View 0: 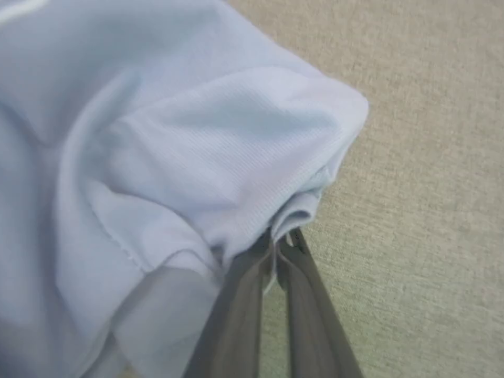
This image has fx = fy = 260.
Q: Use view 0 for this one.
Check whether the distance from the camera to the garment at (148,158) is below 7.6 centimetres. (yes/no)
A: No
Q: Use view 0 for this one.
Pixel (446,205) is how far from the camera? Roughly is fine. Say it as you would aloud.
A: Eleven centimetres
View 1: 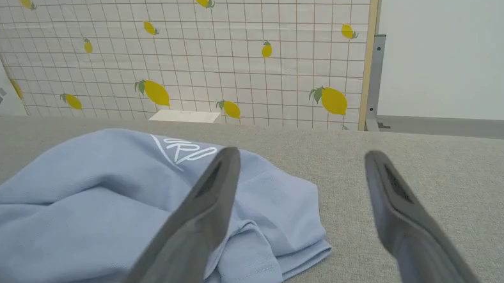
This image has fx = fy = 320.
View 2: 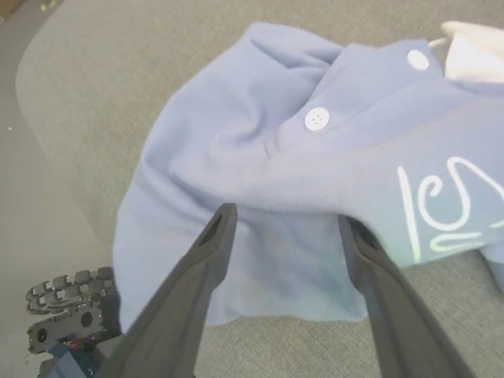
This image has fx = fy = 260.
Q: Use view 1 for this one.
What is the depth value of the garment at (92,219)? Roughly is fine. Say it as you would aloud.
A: Twenty centimetres
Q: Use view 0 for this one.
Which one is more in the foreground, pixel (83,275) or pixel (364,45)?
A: Pixel (83,275)
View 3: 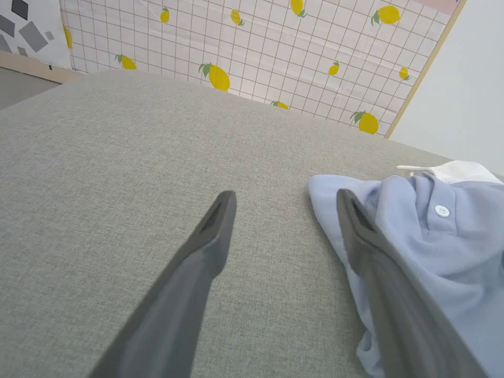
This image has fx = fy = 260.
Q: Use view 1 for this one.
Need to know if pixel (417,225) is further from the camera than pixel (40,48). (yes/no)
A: No
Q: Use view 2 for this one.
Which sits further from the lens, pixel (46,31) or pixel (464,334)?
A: Pixel (46,31)
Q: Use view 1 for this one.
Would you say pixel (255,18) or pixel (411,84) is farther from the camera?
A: Pixel (411,84)
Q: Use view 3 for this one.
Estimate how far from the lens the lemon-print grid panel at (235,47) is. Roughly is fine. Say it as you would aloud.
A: Eighty-six centimetres
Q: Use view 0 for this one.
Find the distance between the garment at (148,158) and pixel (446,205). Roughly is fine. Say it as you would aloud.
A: Thirteen centimetres
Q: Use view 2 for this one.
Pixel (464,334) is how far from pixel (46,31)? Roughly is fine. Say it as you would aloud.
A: Fifty-two centimetres
